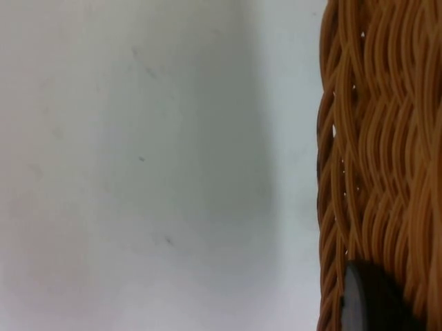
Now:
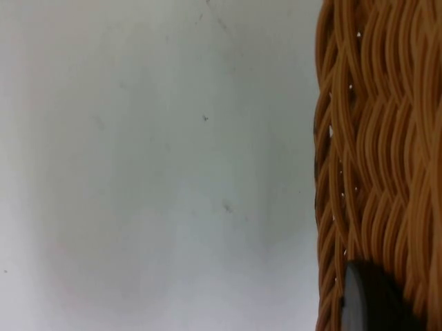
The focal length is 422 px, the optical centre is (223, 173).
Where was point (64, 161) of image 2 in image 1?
[6, 207]
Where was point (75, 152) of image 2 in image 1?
[16, 198]
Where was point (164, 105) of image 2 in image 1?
[101, 150]
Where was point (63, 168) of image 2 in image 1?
[5, 214]
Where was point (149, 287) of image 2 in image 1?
[95, 321]
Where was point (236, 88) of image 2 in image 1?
[170, 130]
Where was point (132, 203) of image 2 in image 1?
[74, 242]
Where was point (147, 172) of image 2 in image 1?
[87, 212]
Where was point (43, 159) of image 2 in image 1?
out of view
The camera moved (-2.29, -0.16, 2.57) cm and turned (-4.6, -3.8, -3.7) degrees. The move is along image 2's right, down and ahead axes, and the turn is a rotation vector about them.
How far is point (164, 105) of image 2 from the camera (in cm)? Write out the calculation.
Match in image 1: (101, 150)
Lens distortion: small
Without the rotation = (101, 150) rotated by (4.6, 3.8, 3.7) degrees = (133, 110)
Disparity in x = 133 - 164 = -31 px
Pixels from centre = 133 - 223 = -90 px
Depth = (focal length * move right - pixels from centre * move ahead) / disparity = (422 * (-2.29) - (-90) * 2.57) / (-31) = (-966.38 - (-231.3)) / (-31) = -735.08 / (-31) = 23.7 cm
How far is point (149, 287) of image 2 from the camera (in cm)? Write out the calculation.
Match in image 1: (95, 321)
Lens distortion: small
Without the rotation = (95, 321) rotated by (4.6, 3.8, 3.7) degrees = (120, 274)
Disparity in x = 120 - 149 = -29 px
Pixels from centre = 120 - 223 = -103 px
Depth = (focal length * move right - pixels from centre * move ahead) / disparity = (422 * (-2.29) - (-103) * 2.57) / (-29) = (-966.38 - (-264.71)) / (-29) = -701.67 / (-29) = 24.2 cm
